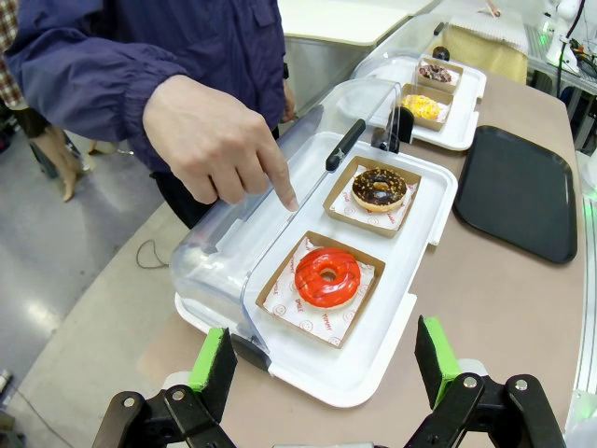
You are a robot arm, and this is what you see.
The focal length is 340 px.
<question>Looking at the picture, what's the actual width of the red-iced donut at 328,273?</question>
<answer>3 inches</answer>
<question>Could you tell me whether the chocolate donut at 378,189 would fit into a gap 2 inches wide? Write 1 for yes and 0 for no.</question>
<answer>0</answer>
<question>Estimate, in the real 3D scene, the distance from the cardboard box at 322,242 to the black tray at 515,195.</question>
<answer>16 inches</answer>
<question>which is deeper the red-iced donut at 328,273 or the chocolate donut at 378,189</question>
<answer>the chocolate donut</answer>
